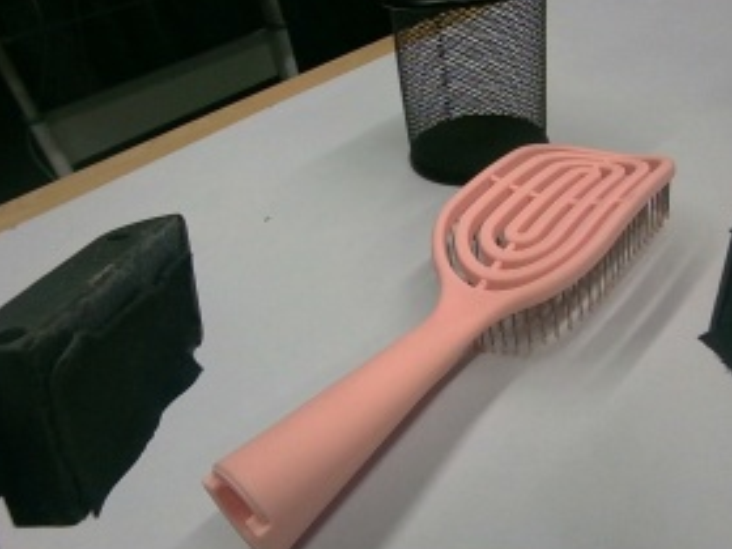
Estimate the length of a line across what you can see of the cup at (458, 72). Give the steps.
Actual size ≈ 7.8 cm
Opposite edges: (402, 83), (545, 56)
Size in the image = √((545 - 402)² + (83 - 56)²) = 146 px
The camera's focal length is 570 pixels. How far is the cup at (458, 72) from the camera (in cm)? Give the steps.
Distance = focal length · actual size / size in the image = 570 · 7.8 / 146 = 30.5 cm
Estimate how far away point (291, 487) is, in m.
0.146
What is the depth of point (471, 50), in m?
0.281
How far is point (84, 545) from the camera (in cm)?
17.6
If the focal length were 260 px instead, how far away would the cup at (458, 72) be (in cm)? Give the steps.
Distance = focal length · actual size / size in the image = 260 · 7.8 / 146 = 13.9 cm
